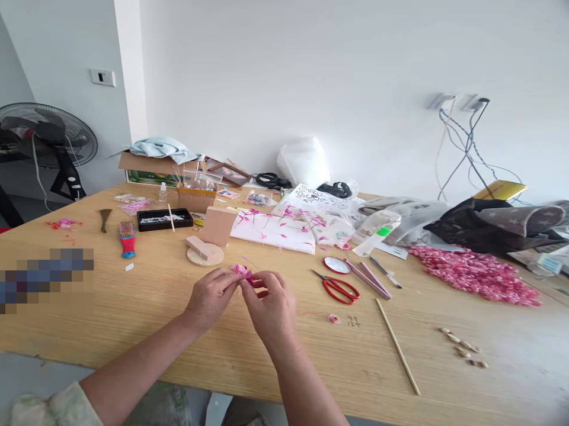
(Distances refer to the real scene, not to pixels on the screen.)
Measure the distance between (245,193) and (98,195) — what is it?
63.6 cm

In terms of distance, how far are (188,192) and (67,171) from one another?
847mm

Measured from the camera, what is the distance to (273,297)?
10.41 inches

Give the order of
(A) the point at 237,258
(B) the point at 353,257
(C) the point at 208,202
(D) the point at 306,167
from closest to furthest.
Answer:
1. (A) the point at 237,258
2. (C) the point at 208,202
3. (B) the point at 353,257
4. (D) the point at 306,167

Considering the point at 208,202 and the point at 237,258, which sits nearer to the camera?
the point at 237,258

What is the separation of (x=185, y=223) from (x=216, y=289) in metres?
0.36

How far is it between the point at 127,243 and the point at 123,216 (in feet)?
0.57

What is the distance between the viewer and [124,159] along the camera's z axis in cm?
60.1

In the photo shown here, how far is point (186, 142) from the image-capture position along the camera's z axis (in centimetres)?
113.3

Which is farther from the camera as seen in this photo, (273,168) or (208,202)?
(273,168)

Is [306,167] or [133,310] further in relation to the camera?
[306,167]

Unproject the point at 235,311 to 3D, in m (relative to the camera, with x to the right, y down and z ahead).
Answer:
(-0.093, 0.252, 0.346)

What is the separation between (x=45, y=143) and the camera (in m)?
0.57

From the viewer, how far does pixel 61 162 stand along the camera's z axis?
2.125ft

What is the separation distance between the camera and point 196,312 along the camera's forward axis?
0.773 feet

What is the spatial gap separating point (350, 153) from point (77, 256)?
1421mm

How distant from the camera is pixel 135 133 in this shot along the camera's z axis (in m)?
0.87

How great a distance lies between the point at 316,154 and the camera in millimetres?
1228

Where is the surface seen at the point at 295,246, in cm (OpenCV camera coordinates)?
(2.6, 12.9, 58.4)

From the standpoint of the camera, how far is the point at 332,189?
4.028 ft

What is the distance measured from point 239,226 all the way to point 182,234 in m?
0.19

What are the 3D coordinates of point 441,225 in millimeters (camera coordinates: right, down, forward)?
(622, 70, 1026)

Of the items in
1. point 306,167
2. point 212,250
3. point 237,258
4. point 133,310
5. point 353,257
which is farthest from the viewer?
point 306,167
